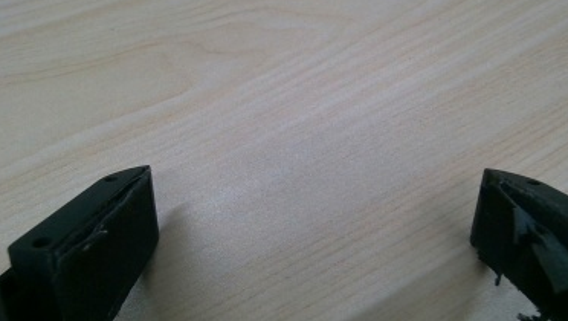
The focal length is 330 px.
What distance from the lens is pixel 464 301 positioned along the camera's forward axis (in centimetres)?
9.2

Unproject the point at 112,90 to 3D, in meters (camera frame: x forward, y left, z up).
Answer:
(0.126, 0.065, 0.026)

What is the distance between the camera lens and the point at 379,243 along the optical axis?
0.10 m

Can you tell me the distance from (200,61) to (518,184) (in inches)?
4.43

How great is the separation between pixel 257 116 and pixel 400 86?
5.6cm

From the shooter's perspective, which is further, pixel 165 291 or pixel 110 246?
pixel 165 291

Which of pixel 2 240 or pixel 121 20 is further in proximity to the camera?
pixel 121 20

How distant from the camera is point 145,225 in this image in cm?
8.3

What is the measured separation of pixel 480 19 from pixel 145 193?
0.15 metres

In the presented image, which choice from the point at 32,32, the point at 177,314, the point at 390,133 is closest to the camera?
the point at 177,314

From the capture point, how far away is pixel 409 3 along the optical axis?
14.6 cm

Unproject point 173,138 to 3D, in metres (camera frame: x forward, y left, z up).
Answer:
(0.116, 0.039, 0.008)

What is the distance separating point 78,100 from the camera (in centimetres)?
12.4

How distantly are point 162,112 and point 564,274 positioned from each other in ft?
0.40

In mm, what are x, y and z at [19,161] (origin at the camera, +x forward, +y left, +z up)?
(113, 91, 0)

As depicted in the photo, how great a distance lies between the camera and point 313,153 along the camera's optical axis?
113 mm

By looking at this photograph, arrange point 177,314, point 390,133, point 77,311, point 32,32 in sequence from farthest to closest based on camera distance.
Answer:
point 32,32
point 390,133
point 177,314
point 77,311

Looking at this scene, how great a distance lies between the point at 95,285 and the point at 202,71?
88 mm

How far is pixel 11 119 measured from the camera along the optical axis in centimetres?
12.0

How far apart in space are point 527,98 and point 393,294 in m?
0.09

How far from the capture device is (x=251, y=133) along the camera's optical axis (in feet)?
0.38

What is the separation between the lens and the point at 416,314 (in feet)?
0.30

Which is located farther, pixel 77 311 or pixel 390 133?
pixel 390 133
